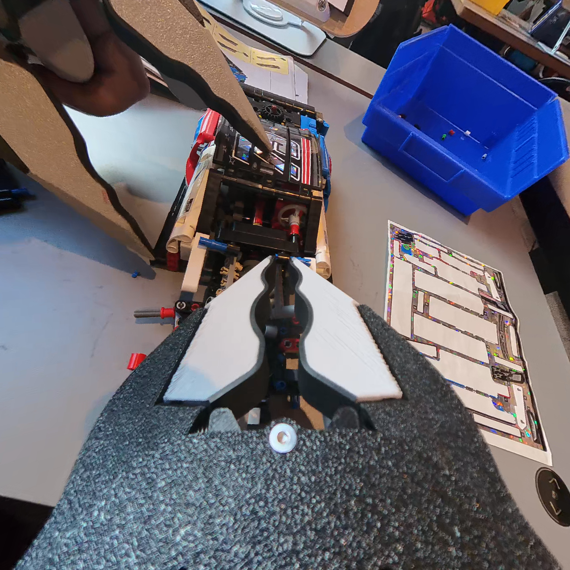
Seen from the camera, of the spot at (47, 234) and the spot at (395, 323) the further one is the spot at (395, 323).
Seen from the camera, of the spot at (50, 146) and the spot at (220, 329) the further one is the spot at (50, 146).
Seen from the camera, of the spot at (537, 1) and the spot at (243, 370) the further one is the spot at (537, 1).
